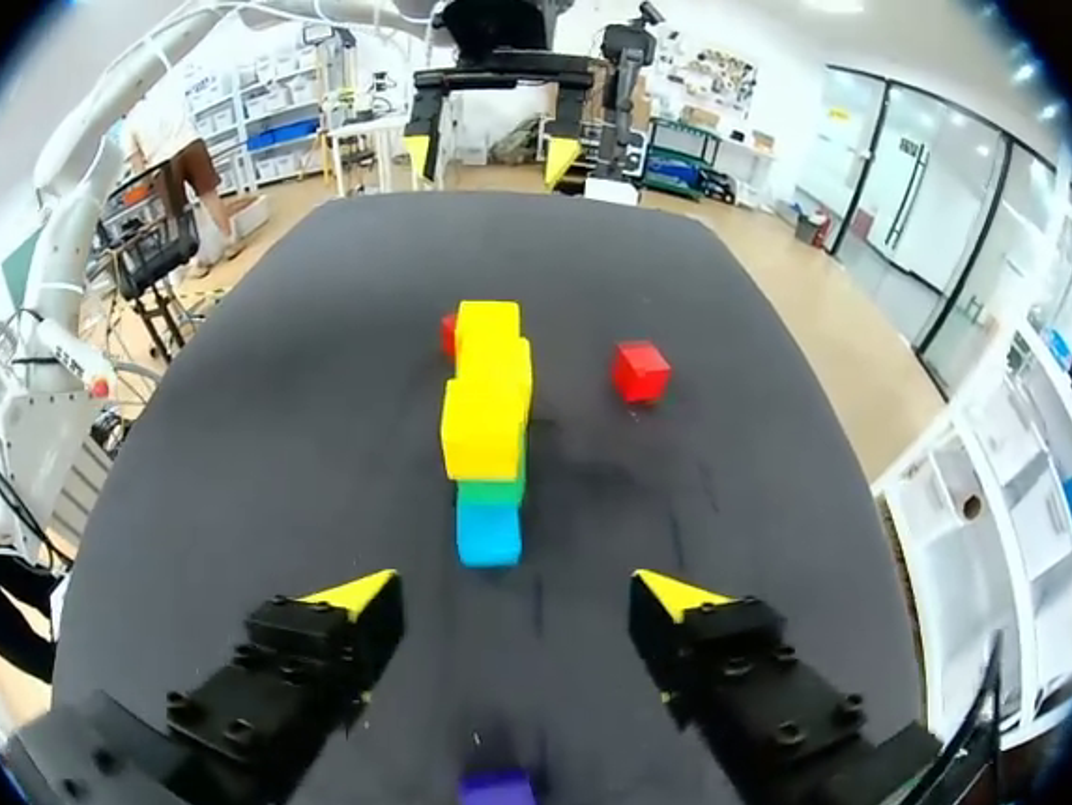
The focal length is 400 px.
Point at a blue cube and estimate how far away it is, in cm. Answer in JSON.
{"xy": [487, 528], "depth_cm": 18.5}
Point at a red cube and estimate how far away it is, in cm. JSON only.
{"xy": [640, 369], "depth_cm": 26.9}
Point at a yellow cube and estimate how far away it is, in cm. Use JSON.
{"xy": [483, 425], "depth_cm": 15.2}
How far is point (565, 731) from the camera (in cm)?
15.2
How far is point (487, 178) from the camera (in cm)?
293.9
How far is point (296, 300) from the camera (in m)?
0.35
